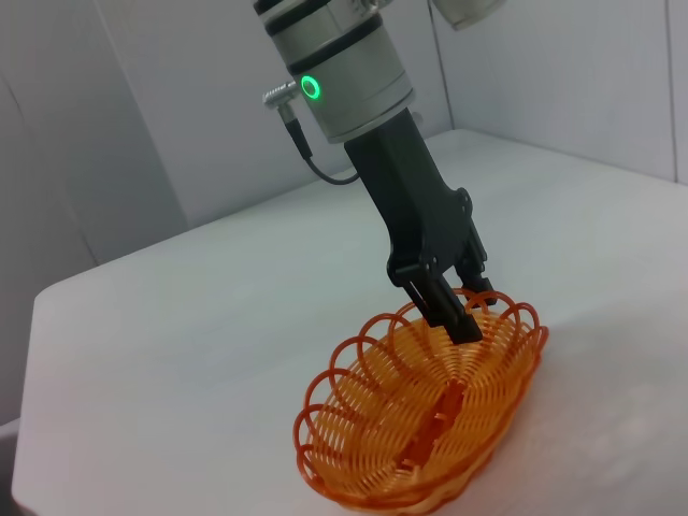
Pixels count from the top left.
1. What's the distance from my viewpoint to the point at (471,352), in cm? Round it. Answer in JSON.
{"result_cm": 43}
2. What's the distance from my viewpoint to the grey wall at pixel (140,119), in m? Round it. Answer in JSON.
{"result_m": 0.82}
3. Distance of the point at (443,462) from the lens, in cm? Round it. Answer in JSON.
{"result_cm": 36}
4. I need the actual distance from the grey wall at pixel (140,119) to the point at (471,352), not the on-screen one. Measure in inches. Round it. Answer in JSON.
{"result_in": 22}
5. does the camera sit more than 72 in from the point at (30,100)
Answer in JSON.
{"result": false}
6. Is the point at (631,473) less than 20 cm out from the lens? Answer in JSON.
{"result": false}
